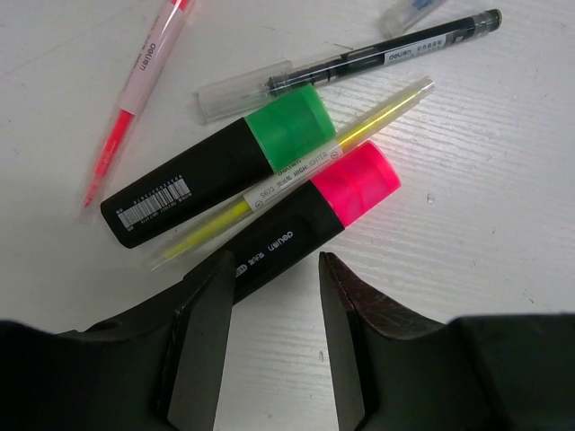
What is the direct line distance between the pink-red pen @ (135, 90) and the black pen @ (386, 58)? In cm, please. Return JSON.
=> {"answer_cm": 11.0}
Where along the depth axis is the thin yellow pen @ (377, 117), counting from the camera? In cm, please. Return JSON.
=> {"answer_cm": 15.9}
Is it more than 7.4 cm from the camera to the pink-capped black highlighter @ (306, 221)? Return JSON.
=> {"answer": true}
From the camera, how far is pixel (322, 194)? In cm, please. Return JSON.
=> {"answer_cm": 15.0}
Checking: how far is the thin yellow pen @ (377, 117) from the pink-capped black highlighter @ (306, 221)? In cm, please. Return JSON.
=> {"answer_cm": 5.8}
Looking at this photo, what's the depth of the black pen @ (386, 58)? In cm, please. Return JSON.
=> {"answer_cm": 15.5}
